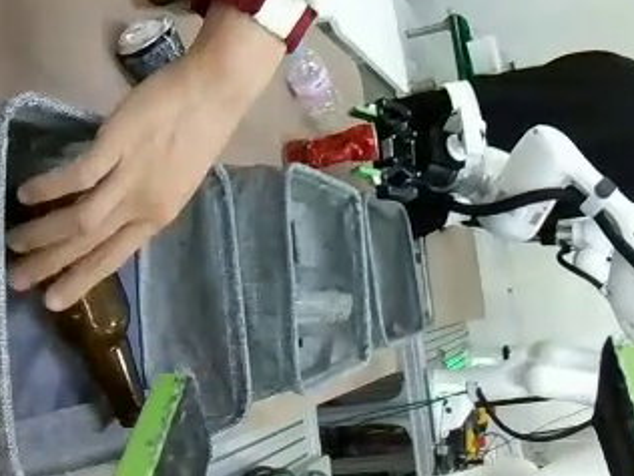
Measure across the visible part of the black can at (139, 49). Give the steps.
Physical size ≈ 5.6 cm
Endpoints: (120, 62), (175, 28)
Size in pixels = √((175 − 120)² + (62 − 28)²) = 65 px
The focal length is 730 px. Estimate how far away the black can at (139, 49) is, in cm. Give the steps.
Depth = focal length × physical size ÷ size in pixels = 730 × 5.6 ÷ 65 = 62.9 cm
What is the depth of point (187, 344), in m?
0.609
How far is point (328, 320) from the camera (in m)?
0.838
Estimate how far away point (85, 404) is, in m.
0.505
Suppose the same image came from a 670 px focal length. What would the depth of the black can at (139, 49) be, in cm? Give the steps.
Depth = focal length × physical size ÷ size in pixels = 670 × 5.6 ÷ 65 = 57.7 cm
